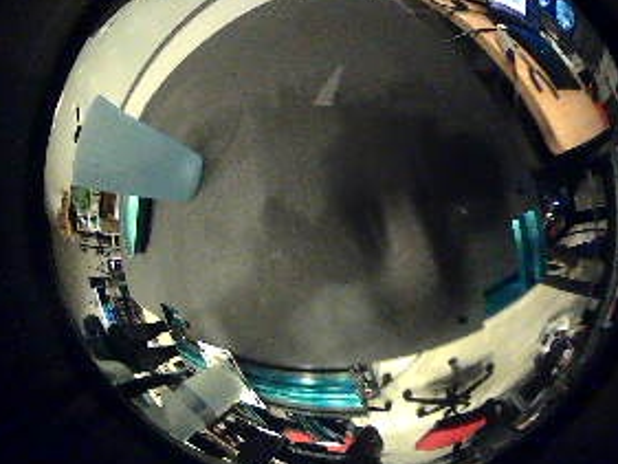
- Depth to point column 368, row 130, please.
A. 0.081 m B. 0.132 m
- B
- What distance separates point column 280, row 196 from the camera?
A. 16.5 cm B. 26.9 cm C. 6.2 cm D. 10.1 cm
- A
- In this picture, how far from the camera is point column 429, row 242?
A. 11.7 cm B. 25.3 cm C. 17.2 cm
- A
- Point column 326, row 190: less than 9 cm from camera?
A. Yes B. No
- B
